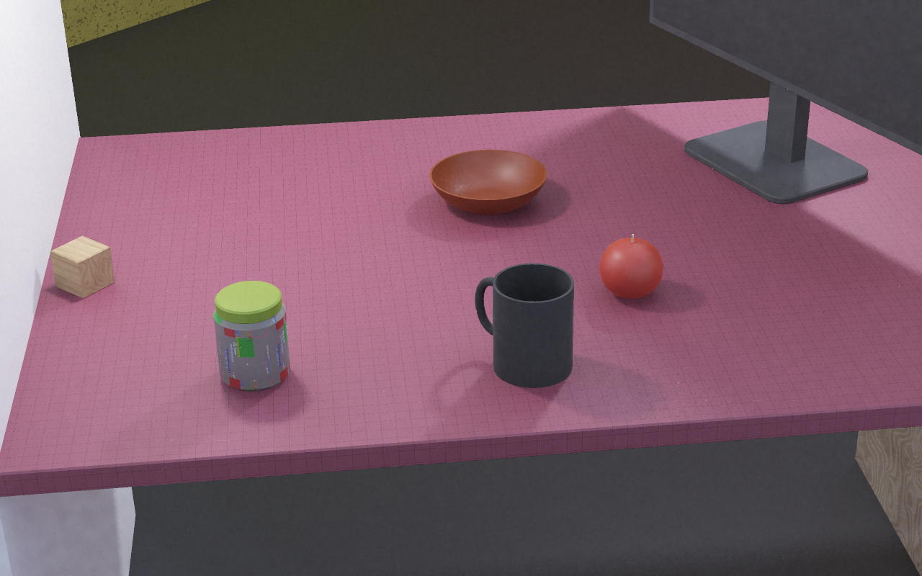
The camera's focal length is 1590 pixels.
1. The jar seen at x=251, y=335 vs the bowl seen at x=488, y=180, which is nearer the lens?
The jar
2. Need to know the nearer one: the spot at pixel x=823, y=189 or the mug seen at x=530, y=326.
The mug seen at x=530, y=326
3. What depth would a depth sensor at the camera report for the cube seen at x=82, y=266? A rough figure will do.
Approximately 6 ft
4. The spot at pixel x=258, y=315 further away than the spot at pixel x=698, y=145? Return a boolean.
False
5. If I'm looking through this camera, how far away is the spot at pixel x=759, y=245? A rough figure will do.
Approximately 7 ft
6. Depth estimate for the spot at pixel x=763, y=250, please. A rough figure will do.
Approximately 7 ft
